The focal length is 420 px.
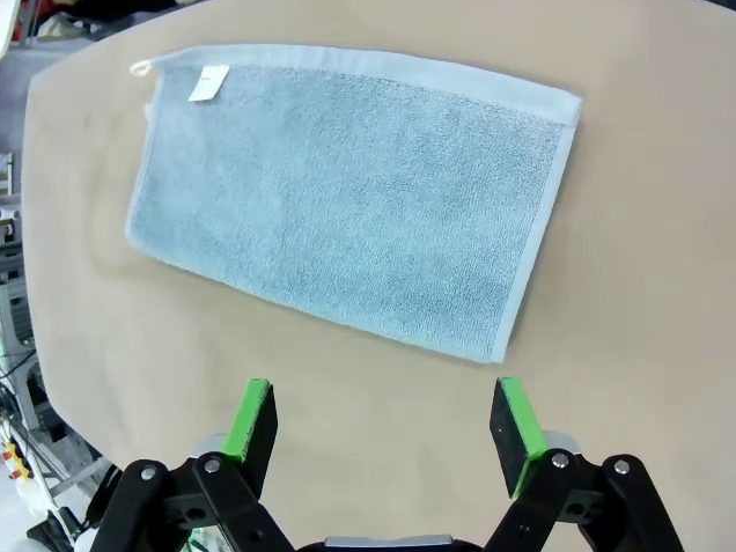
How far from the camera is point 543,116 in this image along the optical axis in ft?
0.701

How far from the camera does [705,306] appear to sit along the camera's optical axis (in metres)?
0.193

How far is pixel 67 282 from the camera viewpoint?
1.548 feet

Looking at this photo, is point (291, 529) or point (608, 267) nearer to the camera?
point (608, 267)

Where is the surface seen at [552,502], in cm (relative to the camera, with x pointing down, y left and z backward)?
(5.1, -4.1, -7.8)

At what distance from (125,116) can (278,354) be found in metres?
0.292

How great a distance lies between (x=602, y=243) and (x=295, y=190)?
0.206m

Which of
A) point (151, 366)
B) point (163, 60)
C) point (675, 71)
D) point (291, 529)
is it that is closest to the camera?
point (675, 71)

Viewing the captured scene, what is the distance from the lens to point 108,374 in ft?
1.522

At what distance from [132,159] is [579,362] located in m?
0.426

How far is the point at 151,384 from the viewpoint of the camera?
16.52 inches

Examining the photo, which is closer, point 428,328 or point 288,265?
point 428,328

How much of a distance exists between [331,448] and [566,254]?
23.6 centimetres

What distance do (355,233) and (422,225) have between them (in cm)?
4.7

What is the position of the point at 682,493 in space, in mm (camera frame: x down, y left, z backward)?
(156, -227, -210)

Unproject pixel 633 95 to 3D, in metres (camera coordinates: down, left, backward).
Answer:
(-0.105, -0.152, -0.191)

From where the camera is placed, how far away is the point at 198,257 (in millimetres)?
344

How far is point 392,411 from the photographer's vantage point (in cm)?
29.5

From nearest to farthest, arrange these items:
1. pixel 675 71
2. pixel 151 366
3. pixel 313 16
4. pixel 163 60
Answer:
pixel 675 71 < pixel 313 16 < pixel 163 60 < pixel 151 366

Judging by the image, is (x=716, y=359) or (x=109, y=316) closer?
(x=716, y=359)

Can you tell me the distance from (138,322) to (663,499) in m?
0.513

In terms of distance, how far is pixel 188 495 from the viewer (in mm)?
86

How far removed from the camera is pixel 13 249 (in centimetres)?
119.8
